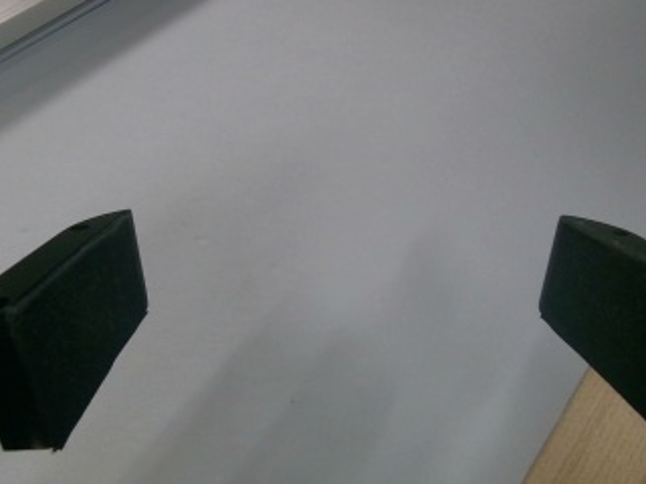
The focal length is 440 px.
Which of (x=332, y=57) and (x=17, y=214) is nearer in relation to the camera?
(x=17, y=214)

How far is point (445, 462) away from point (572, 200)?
0.348 feet

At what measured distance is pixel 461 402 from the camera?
0.418 feet

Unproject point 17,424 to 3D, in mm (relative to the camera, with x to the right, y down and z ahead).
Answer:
(-47, 28, 66)

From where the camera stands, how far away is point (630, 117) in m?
0.186

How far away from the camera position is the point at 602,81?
7.77 inches

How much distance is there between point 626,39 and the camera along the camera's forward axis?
8.35 inches

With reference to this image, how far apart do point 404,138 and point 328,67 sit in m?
0.053

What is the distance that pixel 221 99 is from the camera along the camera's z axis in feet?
0.622

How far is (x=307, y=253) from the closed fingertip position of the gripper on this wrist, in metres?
0.040

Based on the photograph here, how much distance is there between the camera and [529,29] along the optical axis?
0.708 feet

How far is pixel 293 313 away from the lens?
140mm

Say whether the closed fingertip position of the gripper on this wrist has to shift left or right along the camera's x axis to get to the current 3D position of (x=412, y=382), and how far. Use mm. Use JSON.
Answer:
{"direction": "right", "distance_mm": 20}

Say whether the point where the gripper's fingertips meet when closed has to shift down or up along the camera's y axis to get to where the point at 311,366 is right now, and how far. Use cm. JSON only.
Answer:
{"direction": "down", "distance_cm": 3.0}

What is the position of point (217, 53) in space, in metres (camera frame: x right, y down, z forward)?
(-0.050, -0.089, 0.205)

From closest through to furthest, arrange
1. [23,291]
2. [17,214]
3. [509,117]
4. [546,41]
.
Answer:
1. [23,291]
2. [17,214]
3. [509,117]
4. [546,41]

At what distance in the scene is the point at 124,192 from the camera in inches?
6.46

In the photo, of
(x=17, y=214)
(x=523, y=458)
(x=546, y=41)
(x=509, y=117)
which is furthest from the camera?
(x=546, y=41)

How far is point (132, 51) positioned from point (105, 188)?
0.268 ft

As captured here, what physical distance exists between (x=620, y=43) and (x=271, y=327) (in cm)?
21.2

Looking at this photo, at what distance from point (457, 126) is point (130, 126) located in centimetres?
13.7

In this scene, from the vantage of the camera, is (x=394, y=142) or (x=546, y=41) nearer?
(x=394, y=142)

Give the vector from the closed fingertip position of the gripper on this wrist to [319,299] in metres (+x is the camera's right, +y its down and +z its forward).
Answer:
(-0.008, 0.011, 0.029)

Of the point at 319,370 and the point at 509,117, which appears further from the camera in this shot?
the point at 509,117

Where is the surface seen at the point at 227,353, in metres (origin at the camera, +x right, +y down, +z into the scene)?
(-0.030, 0.034, 0.134)

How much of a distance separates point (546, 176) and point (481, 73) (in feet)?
0.198

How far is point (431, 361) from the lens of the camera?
0.133 metres
